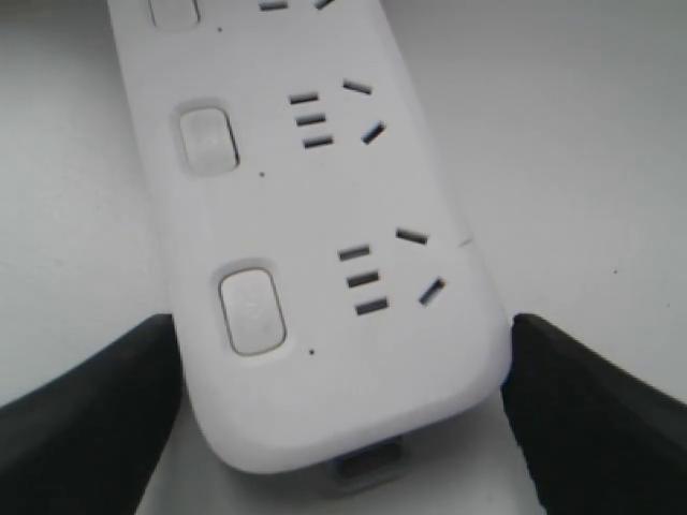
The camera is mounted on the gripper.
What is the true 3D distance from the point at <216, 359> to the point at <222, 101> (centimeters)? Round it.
Around 5 centimeters, point to point.

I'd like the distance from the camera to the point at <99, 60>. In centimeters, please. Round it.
16 centimeters from the camera.

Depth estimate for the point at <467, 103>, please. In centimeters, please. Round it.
That's 17 centimeters.

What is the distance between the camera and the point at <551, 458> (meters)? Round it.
It's 0.10 meters away.

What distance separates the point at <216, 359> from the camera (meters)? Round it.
The depth is 0.10 meters.

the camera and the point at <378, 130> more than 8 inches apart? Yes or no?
No

